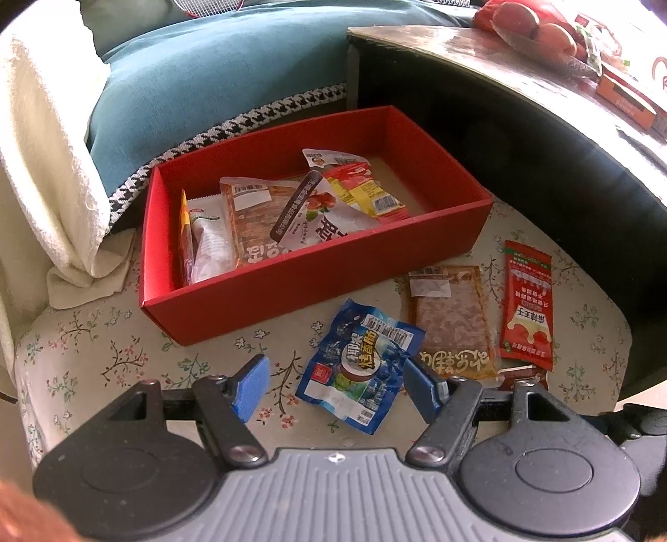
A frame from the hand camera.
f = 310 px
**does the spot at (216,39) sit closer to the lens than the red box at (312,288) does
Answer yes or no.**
no

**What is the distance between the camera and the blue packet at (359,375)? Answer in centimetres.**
Depth: 21.2 centimetres.

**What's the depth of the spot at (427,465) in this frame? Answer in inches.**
The camera is 2.3 inches from the spot at (427,465).

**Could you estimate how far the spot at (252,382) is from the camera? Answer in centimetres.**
The depth is 11.4 centimetres.

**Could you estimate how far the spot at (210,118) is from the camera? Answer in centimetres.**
Estimated at 27.7 centimetres.

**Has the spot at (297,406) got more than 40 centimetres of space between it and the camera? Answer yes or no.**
no

